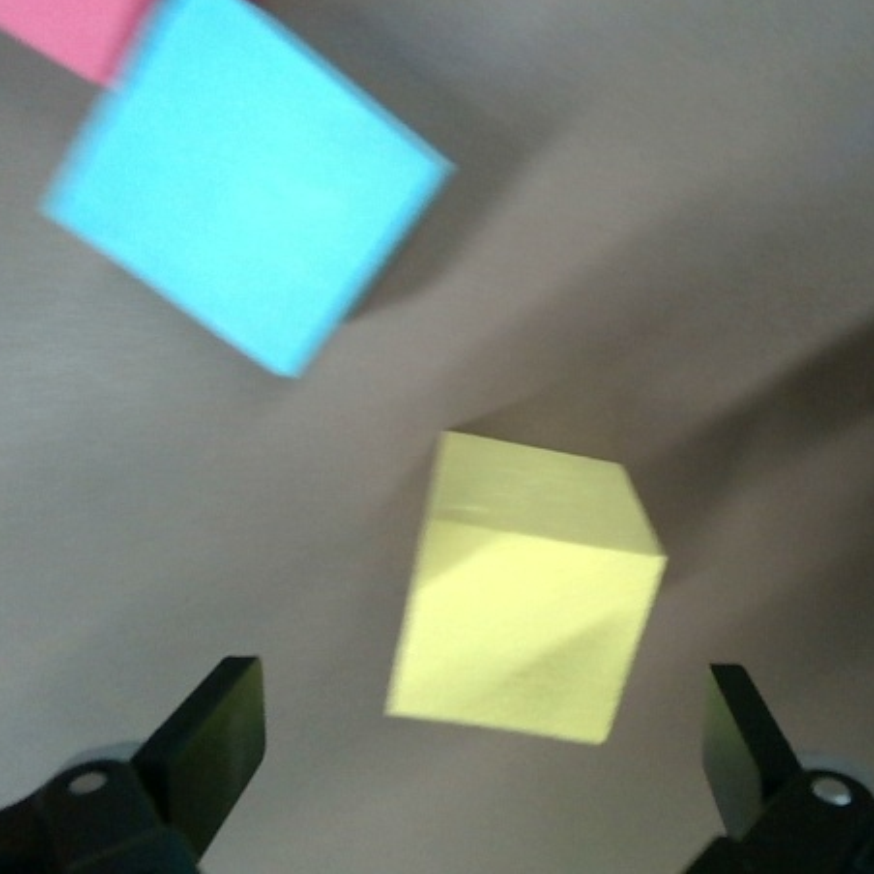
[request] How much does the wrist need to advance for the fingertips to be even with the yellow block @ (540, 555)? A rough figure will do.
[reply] about 2 cm
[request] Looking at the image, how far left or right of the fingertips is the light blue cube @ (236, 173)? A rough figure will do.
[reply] left: 5 cm
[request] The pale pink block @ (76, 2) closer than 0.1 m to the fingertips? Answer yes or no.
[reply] no
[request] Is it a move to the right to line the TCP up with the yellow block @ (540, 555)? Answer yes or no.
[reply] yes
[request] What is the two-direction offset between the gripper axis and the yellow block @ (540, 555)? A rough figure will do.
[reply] right: 1 cm and up: 3 cm
